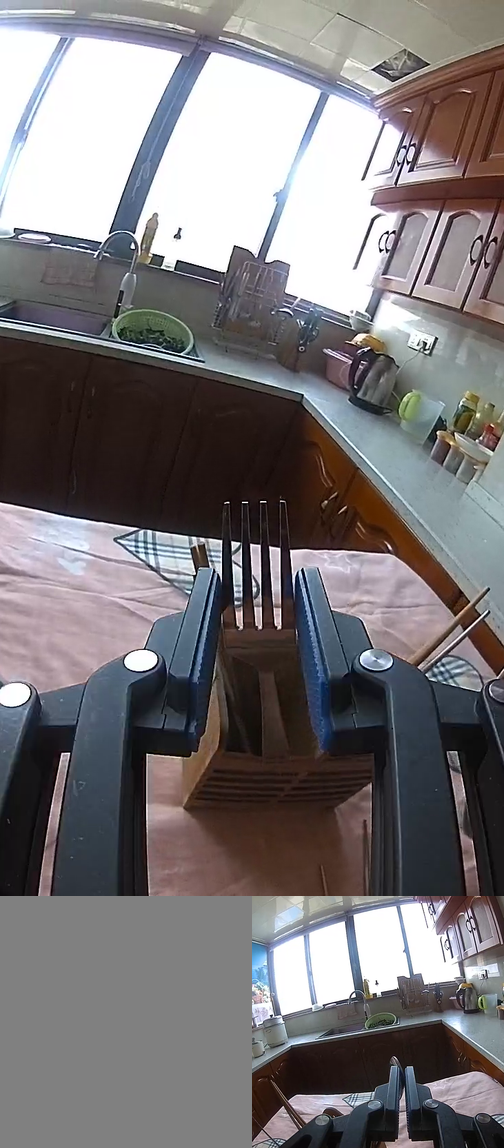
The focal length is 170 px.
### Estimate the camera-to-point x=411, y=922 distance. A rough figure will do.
1.9 metres, roughly.

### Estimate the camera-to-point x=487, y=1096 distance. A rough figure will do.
0.4 metres, roughly.

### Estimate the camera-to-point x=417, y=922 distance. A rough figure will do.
1.9 metres, roughly.

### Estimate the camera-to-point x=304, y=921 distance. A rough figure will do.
1.8 metres, roughly.

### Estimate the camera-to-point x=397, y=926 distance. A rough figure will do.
1.9 metres, roughly.

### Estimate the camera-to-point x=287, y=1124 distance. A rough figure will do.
0.4 metres, roughly.

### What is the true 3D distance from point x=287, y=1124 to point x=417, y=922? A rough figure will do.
About 2.3 metres.

